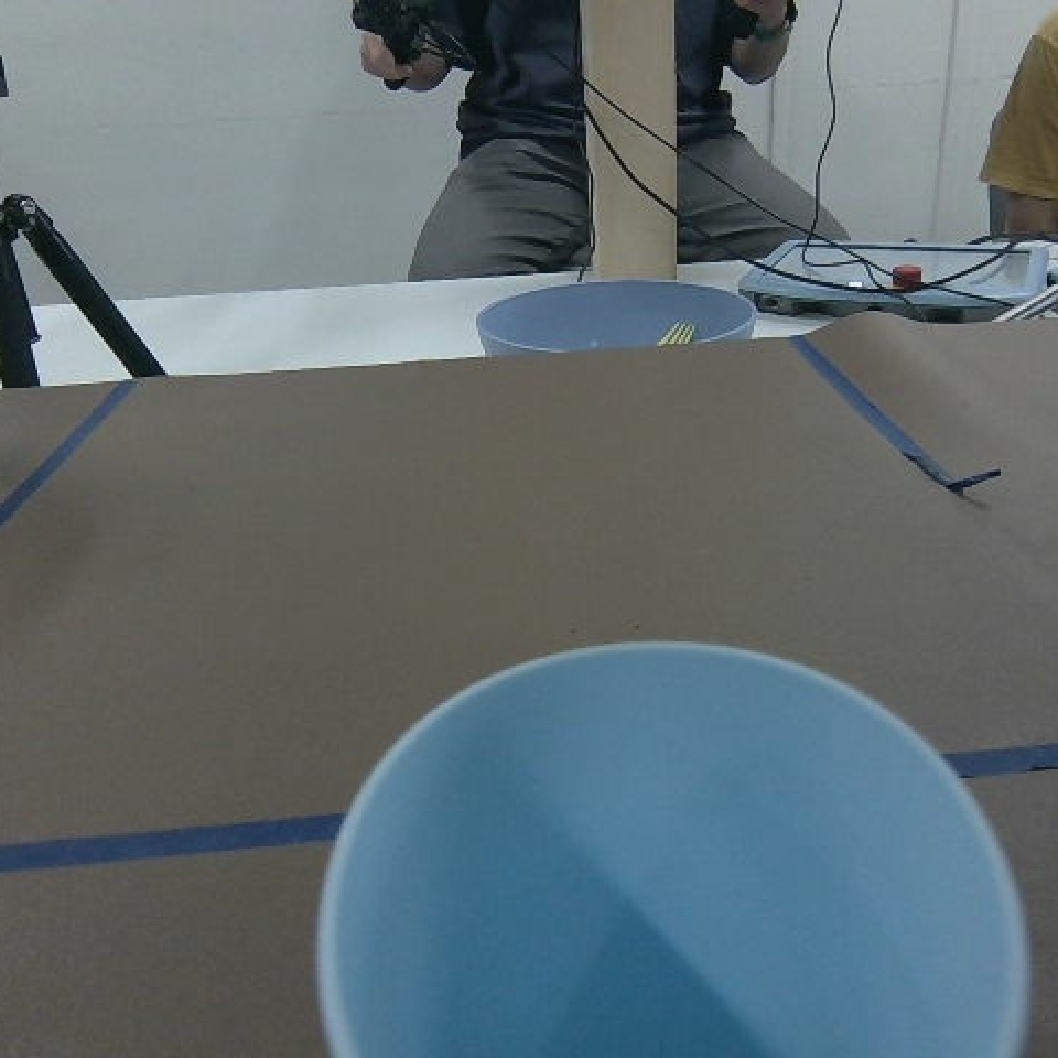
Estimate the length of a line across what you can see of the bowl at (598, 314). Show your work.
Real size ≈ 19.8 cm
Edge pixels: (477, 323), (749, 303)
Size in pixels = √((749 - 477)² + (323 - 303)²) = 273 px
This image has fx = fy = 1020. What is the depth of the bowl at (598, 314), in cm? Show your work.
Depth = focal length · real size / size in pixels = 1020 · 19.8 / 273 = 74.0 cm
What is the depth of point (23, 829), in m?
0.268
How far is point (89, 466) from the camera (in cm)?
49.3
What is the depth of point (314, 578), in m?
0.383
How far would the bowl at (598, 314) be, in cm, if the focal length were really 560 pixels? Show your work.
Depth = focal length · real size / size in pixels = 560 · 19.8 / 273 = 40.6 cm
